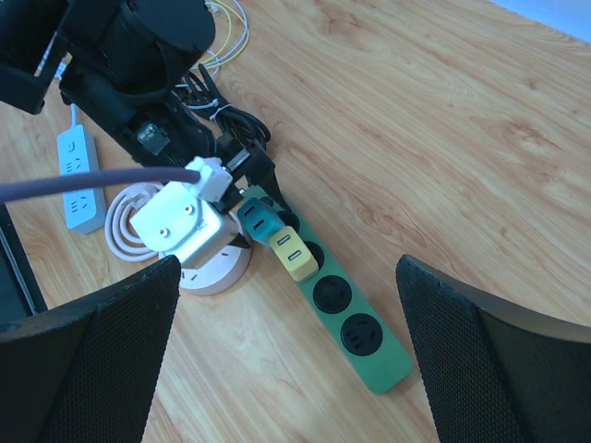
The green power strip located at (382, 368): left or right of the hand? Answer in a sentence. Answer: For the green power strip located at (382, 368), it's right.
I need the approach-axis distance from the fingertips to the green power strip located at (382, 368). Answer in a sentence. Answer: That'd be 0.7 inches.
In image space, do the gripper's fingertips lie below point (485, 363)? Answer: No.
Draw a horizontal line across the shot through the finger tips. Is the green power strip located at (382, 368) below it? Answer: Yes.
